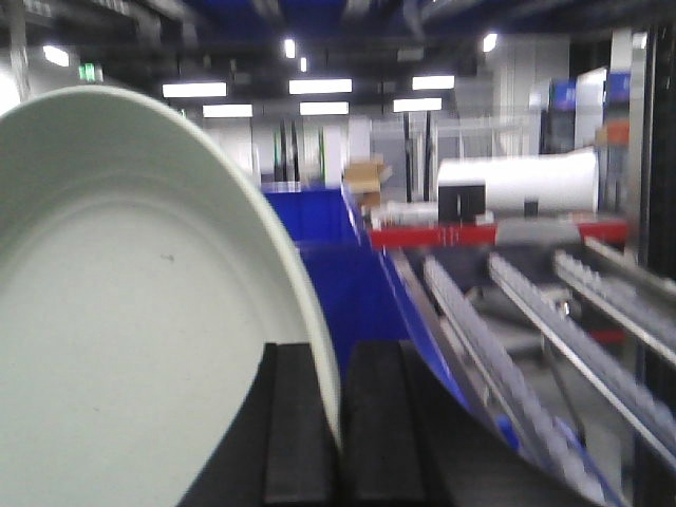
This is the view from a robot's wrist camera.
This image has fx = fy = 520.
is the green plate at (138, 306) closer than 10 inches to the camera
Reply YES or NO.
YES

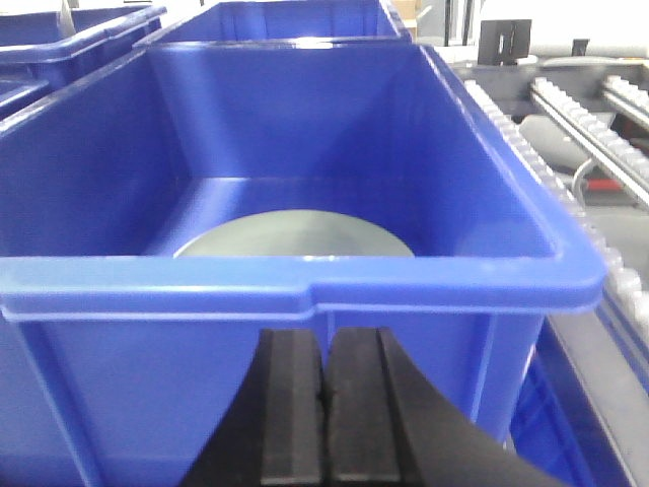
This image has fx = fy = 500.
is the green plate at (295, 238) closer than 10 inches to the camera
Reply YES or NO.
NO

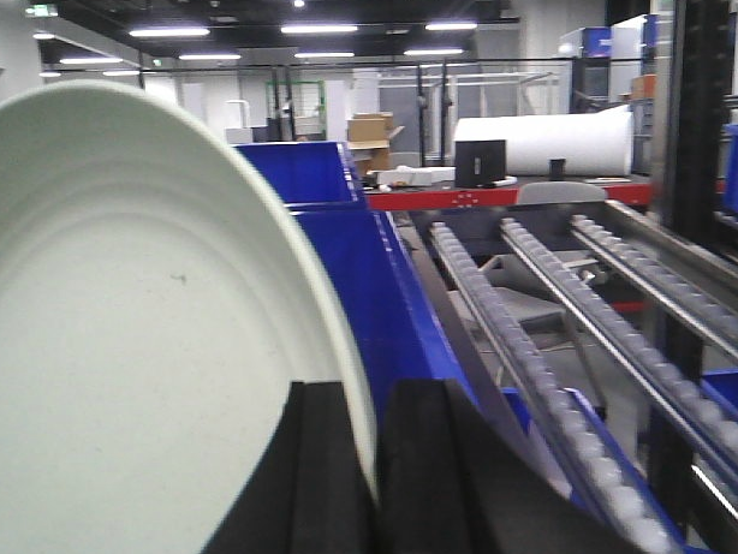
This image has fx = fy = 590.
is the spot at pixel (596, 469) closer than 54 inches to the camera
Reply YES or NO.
YES

